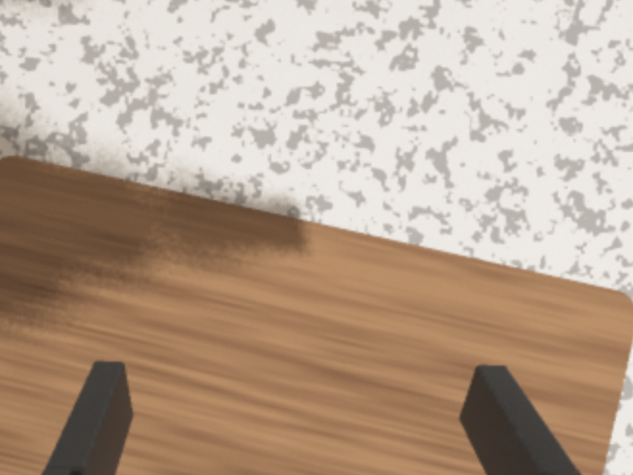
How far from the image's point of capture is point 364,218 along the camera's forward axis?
185 mm

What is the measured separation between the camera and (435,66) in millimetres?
193

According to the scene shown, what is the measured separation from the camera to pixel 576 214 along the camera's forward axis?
0.641ft

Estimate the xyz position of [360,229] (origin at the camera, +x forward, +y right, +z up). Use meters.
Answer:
(0.185, 0.016, 0.002)

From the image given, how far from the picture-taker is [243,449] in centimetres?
17.2

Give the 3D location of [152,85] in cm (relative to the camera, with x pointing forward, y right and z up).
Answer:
(17.9, -6.7, 6.0)

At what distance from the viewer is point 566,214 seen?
0.20m

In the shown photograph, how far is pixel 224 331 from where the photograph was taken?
0.574 ft

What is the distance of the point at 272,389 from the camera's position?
0.18 m

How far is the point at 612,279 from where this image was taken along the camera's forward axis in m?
0.20

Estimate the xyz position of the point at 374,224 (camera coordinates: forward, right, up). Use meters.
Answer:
(0.186, 0.021, 0.005)

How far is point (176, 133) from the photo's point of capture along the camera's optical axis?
0.586 feet
